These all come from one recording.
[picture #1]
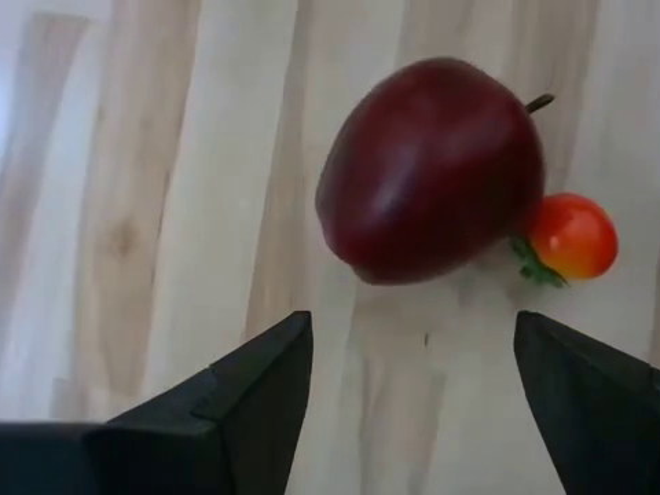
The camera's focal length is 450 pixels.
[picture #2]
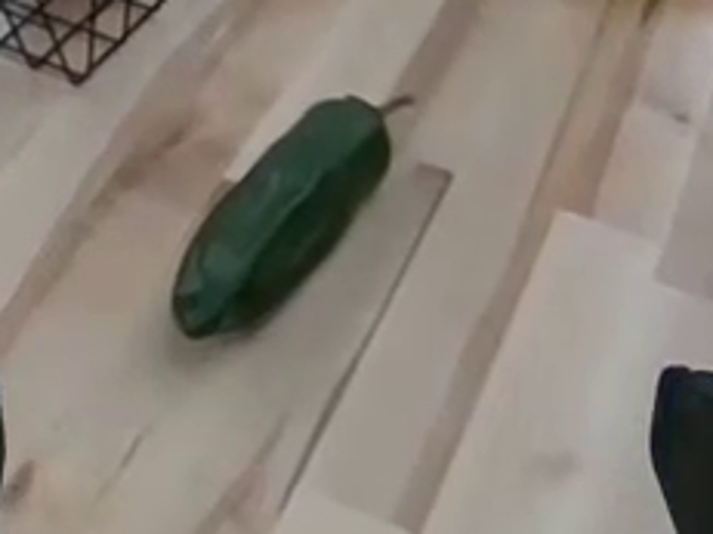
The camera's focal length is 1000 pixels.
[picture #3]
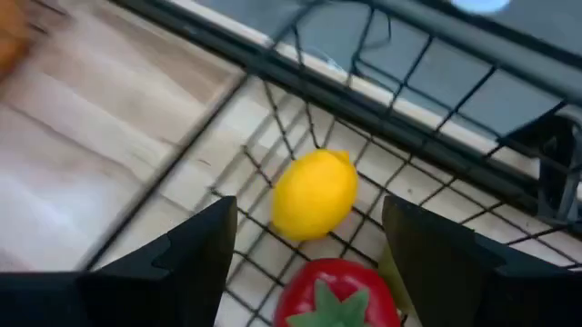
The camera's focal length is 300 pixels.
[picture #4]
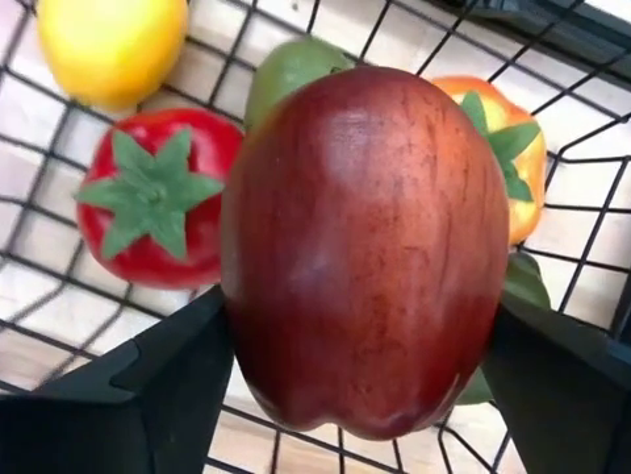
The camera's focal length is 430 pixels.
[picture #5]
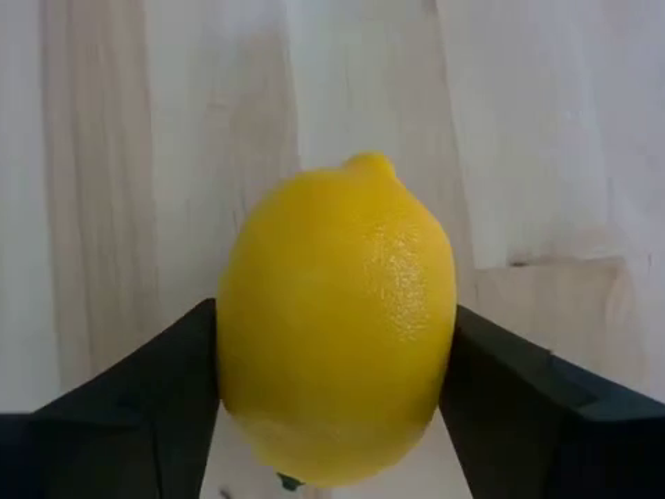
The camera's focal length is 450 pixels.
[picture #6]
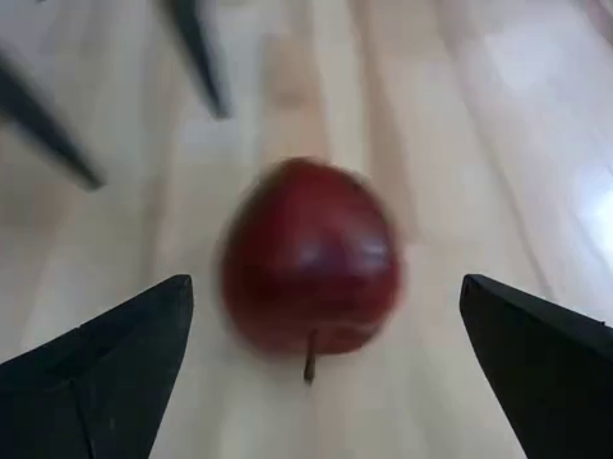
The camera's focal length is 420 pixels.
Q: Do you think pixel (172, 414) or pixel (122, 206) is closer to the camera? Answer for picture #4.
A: pixel (172, 414)
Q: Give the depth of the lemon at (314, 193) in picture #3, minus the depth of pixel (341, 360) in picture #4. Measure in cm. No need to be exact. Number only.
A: 11
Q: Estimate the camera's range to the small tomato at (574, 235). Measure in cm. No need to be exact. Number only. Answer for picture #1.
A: 14
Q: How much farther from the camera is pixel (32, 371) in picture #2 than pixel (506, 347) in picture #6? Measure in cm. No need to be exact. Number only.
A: 27
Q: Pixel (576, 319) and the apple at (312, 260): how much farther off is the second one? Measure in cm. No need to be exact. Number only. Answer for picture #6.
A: 5
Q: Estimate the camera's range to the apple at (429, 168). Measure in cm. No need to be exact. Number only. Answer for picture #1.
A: 12
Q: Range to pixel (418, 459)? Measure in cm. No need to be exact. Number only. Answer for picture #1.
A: 19
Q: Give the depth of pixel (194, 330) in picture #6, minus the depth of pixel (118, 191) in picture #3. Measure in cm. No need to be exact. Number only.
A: -7
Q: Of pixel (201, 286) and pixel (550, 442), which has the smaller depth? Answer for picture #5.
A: pixel (550, 442)
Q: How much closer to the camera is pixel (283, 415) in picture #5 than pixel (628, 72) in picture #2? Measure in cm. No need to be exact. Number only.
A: 39
